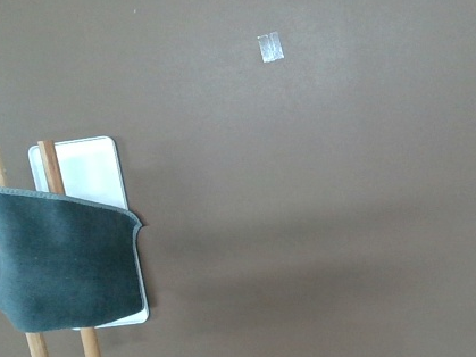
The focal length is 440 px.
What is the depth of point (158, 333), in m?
0.577
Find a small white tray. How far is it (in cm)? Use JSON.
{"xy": [89, 159], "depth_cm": 53.0}
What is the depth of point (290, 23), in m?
0.501
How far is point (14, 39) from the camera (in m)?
0.511
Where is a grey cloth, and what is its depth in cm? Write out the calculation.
Pixel: (61, 272)
Opposite edges: (59, 327), (66, 197)
Apparent size = sqrt((66 - 59)^2 + (327 - 197)^2) = 130 px
Real size: about 13.2 cm
Depth = focal length * real size / apparent size = 440 * 13.2 / 130 = 44.7 cm
